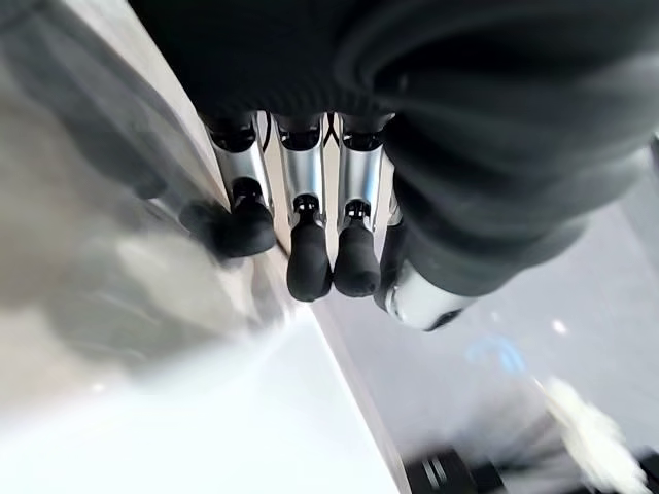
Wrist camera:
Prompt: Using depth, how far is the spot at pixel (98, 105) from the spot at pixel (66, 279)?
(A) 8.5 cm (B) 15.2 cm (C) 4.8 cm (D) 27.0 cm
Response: C

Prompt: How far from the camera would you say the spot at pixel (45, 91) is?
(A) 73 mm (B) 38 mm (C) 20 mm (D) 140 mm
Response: A

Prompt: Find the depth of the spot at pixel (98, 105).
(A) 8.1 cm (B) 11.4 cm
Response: A

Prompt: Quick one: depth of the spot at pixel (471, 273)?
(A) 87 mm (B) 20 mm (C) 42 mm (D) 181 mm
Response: A

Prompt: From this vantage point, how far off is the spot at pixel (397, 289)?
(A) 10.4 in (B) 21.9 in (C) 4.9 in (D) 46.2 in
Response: C

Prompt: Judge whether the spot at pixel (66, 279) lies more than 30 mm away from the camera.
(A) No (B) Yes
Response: B

